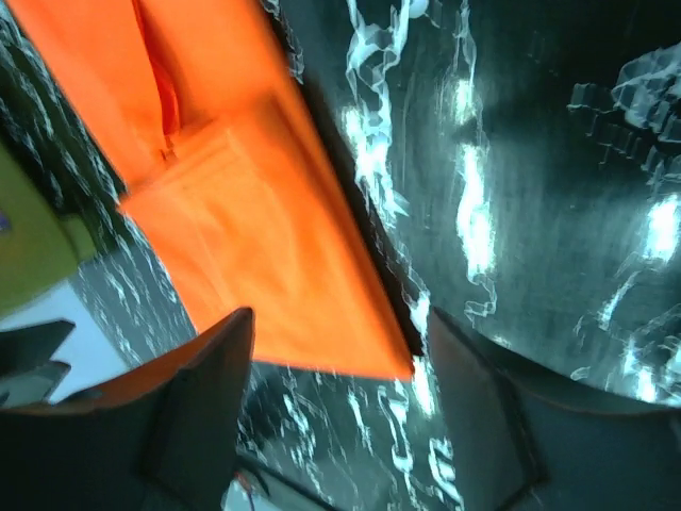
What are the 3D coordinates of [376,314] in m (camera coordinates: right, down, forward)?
(0.018, 0.032, 0.242)

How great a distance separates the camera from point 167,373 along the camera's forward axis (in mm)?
86

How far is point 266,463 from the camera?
0.61 meters

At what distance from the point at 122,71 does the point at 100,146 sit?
0.379ft

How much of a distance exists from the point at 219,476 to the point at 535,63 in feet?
0.52

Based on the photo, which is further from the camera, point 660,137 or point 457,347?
point 660,137

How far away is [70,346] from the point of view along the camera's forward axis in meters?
0.78

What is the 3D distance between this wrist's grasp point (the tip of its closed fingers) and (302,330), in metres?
0.14

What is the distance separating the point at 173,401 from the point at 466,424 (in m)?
0.07

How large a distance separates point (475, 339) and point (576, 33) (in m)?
0.10

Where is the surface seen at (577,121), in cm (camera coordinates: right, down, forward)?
(8.0, -4.7, 14.2)

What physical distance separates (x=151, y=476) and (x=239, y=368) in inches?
2.24

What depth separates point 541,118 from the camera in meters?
0.15

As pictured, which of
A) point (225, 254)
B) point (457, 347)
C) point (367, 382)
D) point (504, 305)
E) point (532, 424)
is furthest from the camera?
point (367, 382)

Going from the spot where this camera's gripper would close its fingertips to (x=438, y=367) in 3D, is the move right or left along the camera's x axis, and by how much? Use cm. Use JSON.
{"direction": "right", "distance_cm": 3.2}

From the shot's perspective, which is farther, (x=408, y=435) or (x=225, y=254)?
(x=408, y=435)

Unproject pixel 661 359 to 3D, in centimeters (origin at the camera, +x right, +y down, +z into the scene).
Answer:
(13.0, 4.1, 17.0)

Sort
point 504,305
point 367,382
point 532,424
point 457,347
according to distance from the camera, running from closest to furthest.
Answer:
1. point 532,424
2. point 457,347
3. point 504,305
4. point 367,382

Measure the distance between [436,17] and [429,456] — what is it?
297 mm

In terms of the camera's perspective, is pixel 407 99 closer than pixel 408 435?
Yes

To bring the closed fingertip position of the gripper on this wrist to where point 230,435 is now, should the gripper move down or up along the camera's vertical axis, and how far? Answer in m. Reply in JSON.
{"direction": "down", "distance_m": 0.030}

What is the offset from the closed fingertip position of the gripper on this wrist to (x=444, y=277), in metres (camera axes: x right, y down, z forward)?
(0.053, -0.010, 0.066)

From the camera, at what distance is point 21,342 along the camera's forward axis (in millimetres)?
324

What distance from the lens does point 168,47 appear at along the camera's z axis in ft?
0.72

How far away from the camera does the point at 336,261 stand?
0.761ft

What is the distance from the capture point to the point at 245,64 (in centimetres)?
19.9

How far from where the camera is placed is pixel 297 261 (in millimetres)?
247
